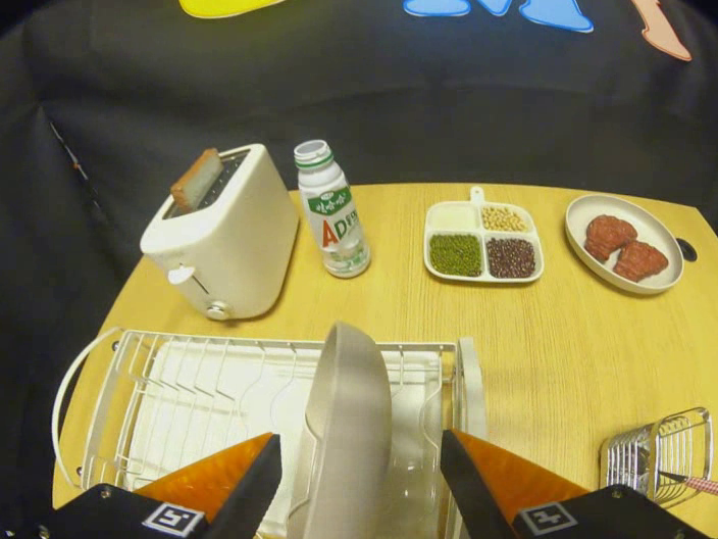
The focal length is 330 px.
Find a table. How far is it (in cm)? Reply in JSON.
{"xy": [604, 355], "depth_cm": 31.3}
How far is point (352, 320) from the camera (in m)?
0.395
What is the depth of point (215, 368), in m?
0.368
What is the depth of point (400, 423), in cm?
29.9
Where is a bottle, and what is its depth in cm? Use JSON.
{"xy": [331, 212], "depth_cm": 33.5}
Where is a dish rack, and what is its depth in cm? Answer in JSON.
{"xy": [186, 401], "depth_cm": 34.4}
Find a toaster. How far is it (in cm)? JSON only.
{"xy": [221, 233], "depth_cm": 30.0}
